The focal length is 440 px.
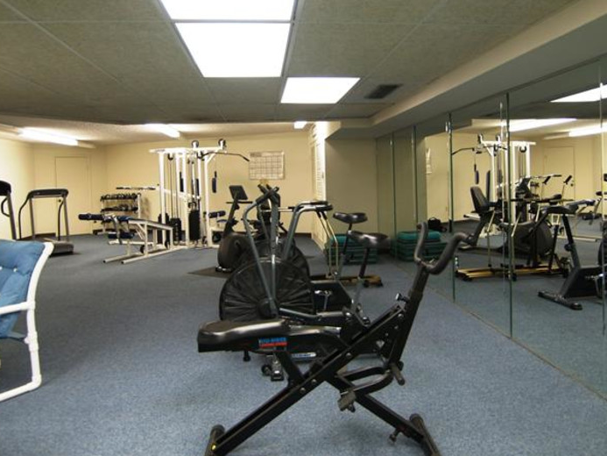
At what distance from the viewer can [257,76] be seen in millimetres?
3975

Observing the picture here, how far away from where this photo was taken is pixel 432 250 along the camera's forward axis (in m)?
5.16

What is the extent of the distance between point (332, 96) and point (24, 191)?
29.4 ft

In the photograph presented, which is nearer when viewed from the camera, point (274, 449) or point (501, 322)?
point (274, 449)

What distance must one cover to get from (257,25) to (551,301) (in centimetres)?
327

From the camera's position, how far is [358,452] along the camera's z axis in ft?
6.68

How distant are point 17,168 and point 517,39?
10.8m

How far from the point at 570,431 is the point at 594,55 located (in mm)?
2206

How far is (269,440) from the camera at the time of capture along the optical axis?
7.07 ft

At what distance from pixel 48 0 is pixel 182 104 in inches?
115

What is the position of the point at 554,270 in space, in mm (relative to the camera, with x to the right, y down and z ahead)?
(2371, 402, 4090)

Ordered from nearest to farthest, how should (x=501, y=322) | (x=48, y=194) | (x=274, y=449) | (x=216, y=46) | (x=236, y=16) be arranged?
(x=274, y=449) < (x=236, y=16) < (x=216, y=46) < (x=501, y=322) < (x=48, y=194)

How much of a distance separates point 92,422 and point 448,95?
3760mm

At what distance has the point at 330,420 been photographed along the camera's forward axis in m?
2.32

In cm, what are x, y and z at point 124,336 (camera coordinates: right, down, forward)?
(-150, 91, 376)

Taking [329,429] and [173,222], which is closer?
[329,429]

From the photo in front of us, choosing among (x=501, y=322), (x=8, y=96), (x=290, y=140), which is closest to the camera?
(x=501, y=322)

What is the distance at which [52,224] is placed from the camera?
11265 millimetres

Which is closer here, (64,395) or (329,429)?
(329,429)

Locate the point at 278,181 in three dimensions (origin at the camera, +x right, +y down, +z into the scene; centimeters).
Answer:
(-57, -108, 1038)

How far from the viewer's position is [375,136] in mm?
7312

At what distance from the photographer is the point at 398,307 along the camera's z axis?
6.64 ft

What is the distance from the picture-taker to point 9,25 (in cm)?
270
